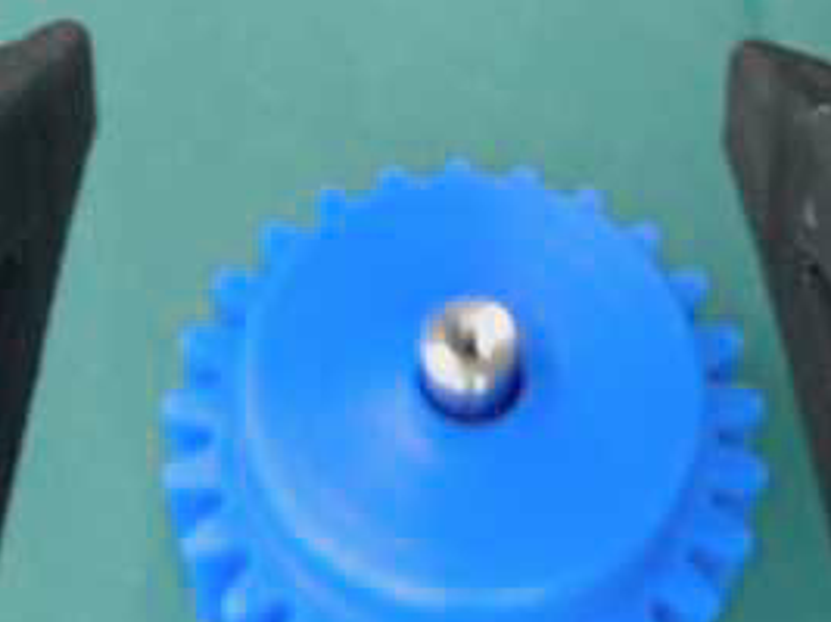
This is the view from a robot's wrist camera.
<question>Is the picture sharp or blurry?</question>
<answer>Blurry and low resolution</answer>
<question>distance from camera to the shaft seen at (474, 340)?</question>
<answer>Approximately 25.1 centimetres</answer>
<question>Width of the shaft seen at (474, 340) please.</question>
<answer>Approximately 1.3 centimetres</answer>
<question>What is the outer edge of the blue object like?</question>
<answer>Lined with gear teeth</answer>
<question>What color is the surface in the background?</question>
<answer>Plain green, slightly teal</answer>
